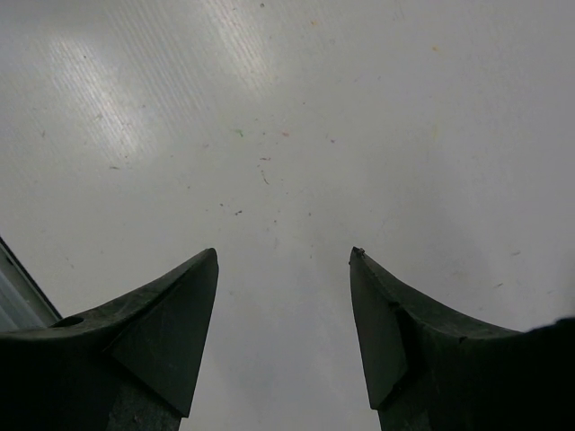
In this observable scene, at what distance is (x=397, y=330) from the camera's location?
7.7cm

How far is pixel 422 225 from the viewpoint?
1.097 ft

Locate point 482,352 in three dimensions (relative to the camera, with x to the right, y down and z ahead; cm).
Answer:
(2.4, 1.7, 4.4)

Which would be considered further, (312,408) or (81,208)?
(312,408)

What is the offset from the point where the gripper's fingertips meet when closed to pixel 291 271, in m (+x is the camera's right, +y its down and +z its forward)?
(0.002, 0.035, 0.177)

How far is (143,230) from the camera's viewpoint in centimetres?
30.3

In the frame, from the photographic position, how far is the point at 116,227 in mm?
300

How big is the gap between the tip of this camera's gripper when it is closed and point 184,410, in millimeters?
66

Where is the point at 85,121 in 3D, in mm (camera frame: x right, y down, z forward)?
(-168, -74, 282)

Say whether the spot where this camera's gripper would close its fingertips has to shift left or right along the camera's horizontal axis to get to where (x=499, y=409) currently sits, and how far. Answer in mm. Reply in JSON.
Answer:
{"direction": "right", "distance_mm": 32}

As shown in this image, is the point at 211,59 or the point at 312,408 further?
the point at 312,408

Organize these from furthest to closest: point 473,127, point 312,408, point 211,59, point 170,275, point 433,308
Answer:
point 312,408, point 473,127, point 211,59, point 170,275, point 433,308

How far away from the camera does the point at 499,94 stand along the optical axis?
321 millimetres

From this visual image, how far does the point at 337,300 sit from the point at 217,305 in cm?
11.2

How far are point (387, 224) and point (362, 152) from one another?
0.07 m

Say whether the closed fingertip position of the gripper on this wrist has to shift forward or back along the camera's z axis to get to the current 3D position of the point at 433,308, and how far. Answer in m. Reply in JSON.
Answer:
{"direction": "back", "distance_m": 0.064}

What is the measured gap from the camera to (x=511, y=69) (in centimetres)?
31.8

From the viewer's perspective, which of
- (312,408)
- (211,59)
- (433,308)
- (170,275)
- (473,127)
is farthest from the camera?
(312,408)

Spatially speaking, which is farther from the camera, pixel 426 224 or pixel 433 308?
pixel 426 224

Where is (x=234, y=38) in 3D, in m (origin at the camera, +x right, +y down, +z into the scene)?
(-0.049, -0.142, 0.285)

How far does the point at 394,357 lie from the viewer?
80 mm

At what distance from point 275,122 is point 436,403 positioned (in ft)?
0.87

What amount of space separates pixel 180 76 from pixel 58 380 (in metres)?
0.27

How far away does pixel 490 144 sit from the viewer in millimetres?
328

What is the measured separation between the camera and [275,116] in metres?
0.30

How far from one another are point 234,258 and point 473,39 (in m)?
0.29
